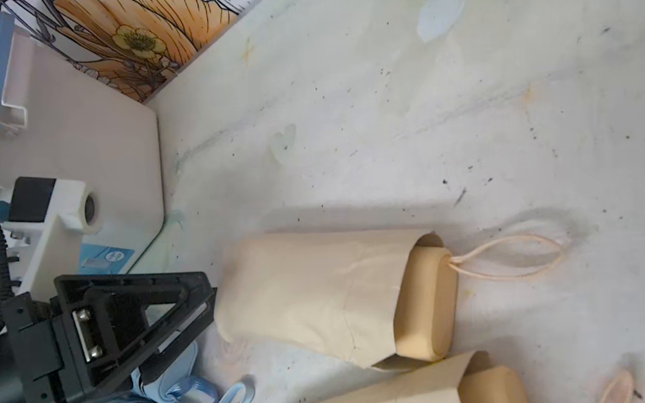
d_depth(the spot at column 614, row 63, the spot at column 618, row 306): 27 mm
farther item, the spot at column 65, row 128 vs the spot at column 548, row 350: the spot at column 65, row 128
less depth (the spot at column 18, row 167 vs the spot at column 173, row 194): the spot at column 18, row 167
